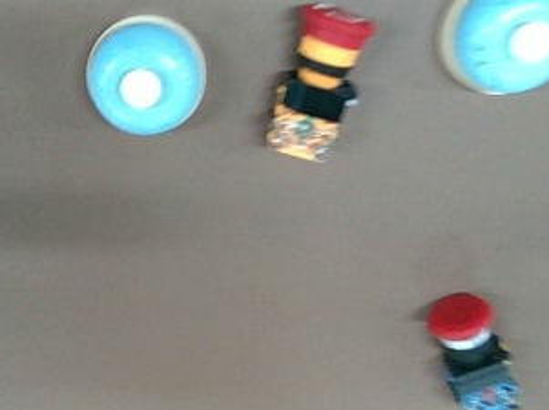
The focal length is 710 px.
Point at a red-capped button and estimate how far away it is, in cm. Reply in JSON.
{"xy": [458, 316], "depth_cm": 42.3}
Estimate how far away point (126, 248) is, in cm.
43.2
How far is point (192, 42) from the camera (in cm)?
37.4
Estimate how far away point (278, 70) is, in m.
0.388
